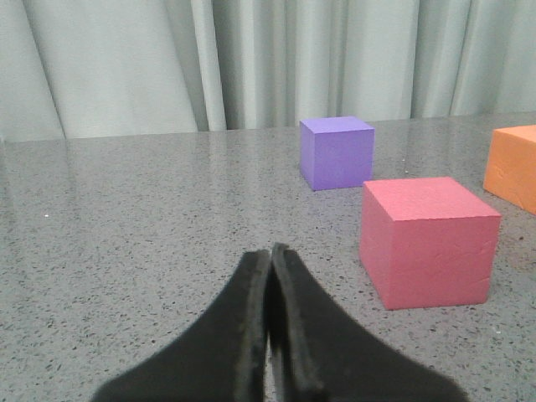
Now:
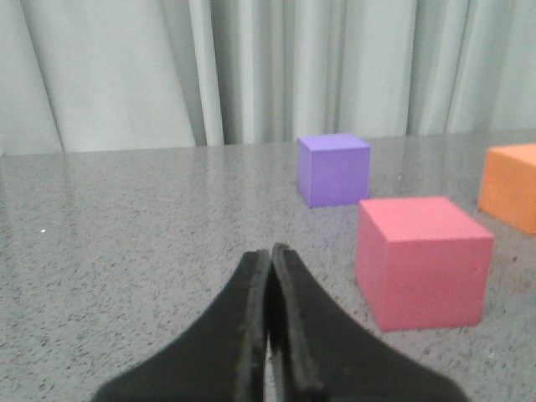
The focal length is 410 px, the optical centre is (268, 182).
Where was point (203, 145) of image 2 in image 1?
[206, 130]
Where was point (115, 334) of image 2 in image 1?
[121, 315]
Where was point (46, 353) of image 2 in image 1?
[52, 335]
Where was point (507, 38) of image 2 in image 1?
[513, 18]
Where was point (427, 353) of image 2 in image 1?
[434, 330]
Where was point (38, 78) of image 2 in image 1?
[38, 64]
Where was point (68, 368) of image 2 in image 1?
[74, 348]
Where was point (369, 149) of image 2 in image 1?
[373, 131]
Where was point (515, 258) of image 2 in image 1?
[522, 237]
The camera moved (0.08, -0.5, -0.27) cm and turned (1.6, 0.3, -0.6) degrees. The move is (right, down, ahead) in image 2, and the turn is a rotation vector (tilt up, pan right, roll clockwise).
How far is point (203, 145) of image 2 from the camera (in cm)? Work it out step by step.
Match in image 1: (206, 130)
Lens distortion: small
Corrected for the turn = (206, 130) rotated by (-1.6, -0.3, 0.6) degrees = (204, 141)
Shift in y = 141 - 145 = -4 px, too small to triangulate
Estimated depth ≈ 66.8 cm
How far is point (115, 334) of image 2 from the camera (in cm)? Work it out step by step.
Match in image 1: (121, 315)
Lens distortion: small
Corrected for the turn = (121, 315) rotated by (-1.6, -0.3, 0.6) degrees = (116, 326)
Shift in y = 326 - 334 = -8 px, too small to triangulate
Estimated depth ≈ 24.4 cm
